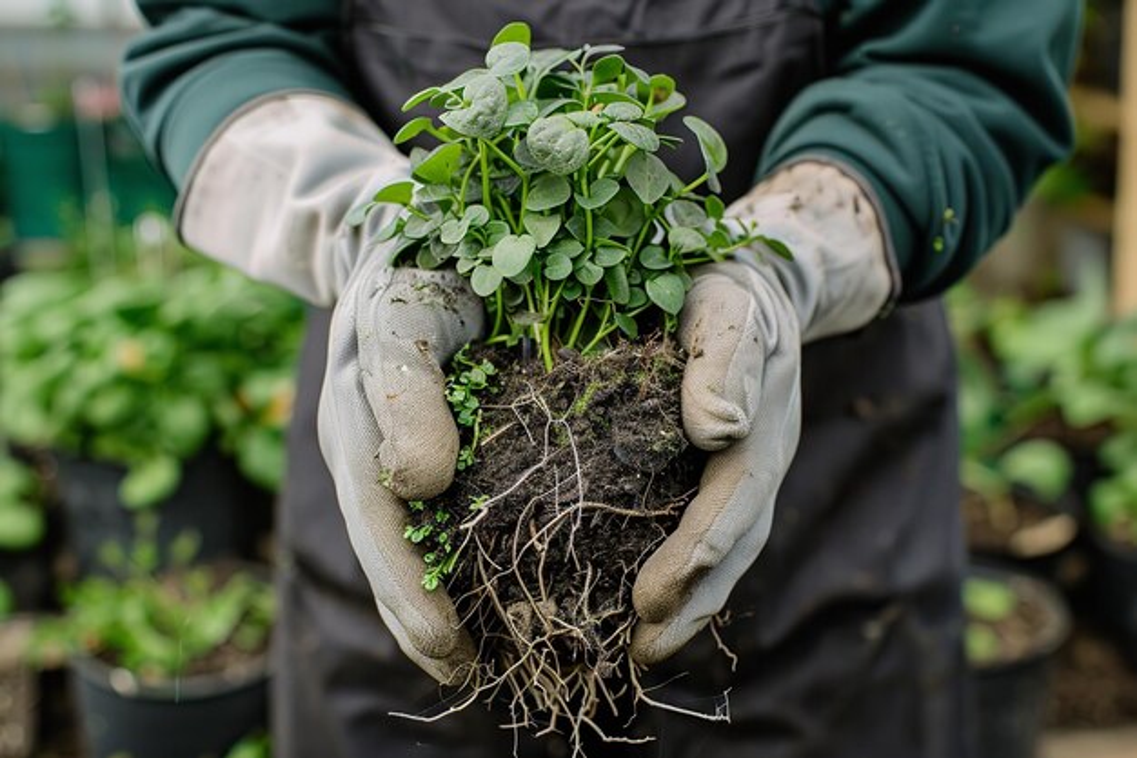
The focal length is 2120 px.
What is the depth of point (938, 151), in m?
0.99
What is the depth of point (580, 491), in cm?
83.3
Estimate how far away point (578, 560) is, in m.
0.84
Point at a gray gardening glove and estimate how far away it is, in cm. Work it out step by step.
Location: (369, 339)
Endpoints: (276, 99), (456, 682)
Apparent span = √((456 − 276)² + (682 − 99)²) = 610 px
Real span ≈ 24.9 cm
Depth = focal length × real span / apparent span = 2120 × 24.9 / 610 = 86.5 cm
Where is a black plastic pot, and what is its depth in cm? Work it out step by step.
Location: (178, 515)
Endpoints: (64, 508), (249, 509)
Apparent span = √((249 − 64)² + (509 − 508)²) = 185 px
Real span ≈ 14.8 cm
Depth = focal length × real span / apparent span = 2120 × 14.8 / 185 = 169.6 cm
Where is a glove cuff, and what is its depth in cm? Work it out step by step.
Location: (289, 191)
Endpoints: (198, 249), (382, 133)
Apparent span = √((382 − 198)² + (249 − 133)²) = 218 px
Real span ≈ 10.2 cm
Depth = focal length × real span / apparent span = 2120 × 10.2 / 218 = 99.2 cm
